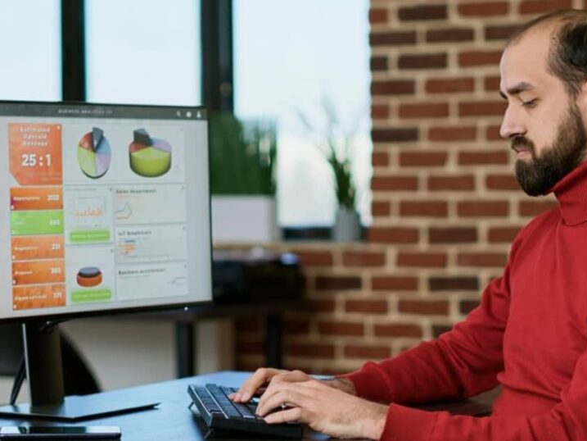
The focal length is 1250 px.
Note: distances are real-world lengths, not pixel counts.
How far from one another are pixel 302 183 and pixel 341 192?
0.23m

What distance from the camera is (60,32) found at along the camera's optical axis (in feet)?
15.5

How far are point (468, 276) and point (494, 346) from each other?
1548mm

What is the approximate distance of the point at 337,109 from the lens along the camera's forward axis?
166 inches

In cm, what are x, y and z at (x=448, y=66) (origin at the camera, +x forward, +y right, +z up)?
(375, 47, 46)

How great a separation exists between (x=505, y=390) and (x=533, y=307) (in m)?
0.17

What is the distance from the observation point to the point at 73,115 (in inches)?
82.6

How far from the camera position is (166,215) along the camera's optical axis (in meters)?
2.20

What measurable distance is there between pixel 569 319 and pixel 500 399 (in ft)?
0.87

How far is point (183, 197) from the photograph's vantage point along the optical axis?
2.22 m

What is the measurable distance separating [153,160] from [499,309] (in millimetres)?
660

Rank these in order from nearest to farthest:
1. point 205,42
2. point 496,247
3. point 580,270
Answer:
point 580,270, point 496,247, point 205,42

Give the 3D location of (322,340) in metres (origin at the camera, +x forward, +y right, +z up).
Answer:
(4.03, 0.10, -0.39)

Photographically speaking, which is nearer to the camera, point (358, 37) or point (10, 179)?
point (10, 179)

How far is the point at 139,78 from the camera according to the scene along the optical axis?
15.1ft

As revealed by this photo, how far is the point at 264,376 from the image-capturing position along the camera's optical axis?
6.67 feet

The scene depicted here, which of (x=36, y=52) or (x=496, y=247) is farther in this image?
(x=36, y=52)

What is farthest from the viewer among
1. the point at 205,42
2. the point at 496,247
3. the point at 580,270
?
the point at 205,42

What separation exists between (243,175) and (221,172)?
0.26 feet

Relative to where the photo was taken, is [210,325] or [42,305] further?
[210,325]

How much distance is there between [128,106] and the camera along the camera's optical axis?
2148mm

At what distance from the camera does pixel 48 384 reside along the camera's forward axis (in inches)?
84.8

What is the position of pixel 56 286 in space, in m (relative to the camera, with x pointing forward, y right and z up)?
(2.08, -0.39, -0.11)
